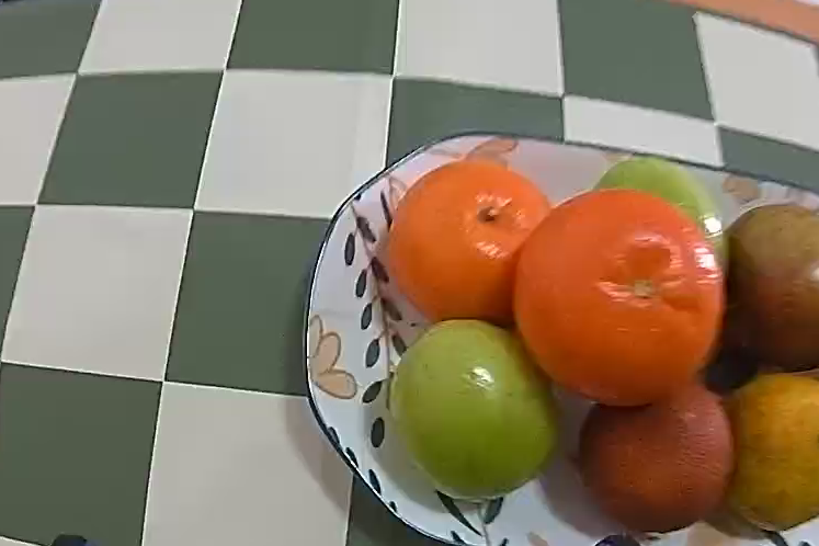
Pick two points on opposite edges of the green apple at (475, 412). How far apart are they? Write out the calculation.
True size ≈ 5.7 cm
Edges: (422, 334), (523, 483)
Apparent size = √((523 − 422)² + (483 − 334)²) = 180 px
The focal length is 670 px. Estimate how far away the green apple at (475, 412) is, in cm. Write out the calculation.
Distance from the camera = focal length × true size / apparent size = 670 × 5.7 / 180 = 21.2 cm
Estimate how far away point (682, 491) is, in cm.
18.8
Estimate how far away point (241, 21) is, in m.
0.305
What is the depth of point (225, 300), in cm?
27.1
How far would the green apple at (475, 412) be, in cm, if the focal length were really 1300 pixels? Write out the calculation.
Distance from the camera = focal length × true size / apparent size = 1300 × 5.7 / 180 = 41.2 cm
